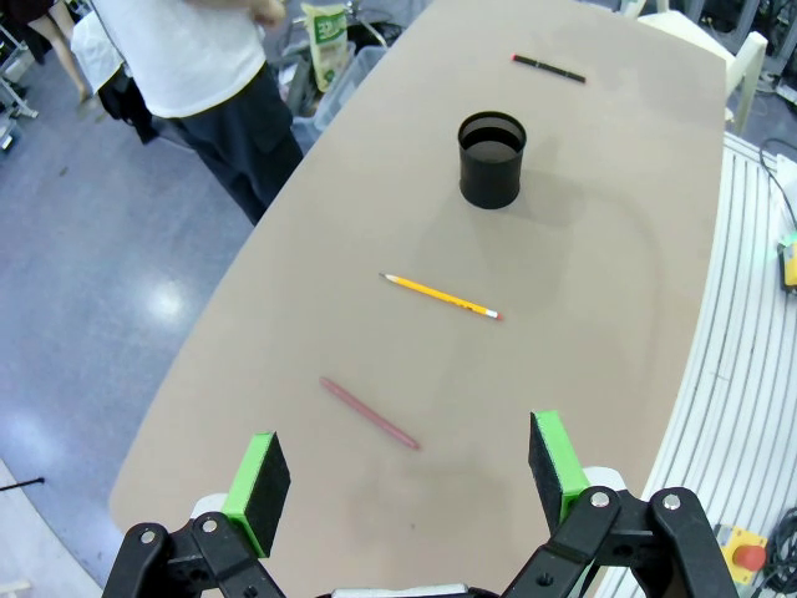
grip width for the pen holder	7 cm.
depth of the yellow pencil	55 cm.
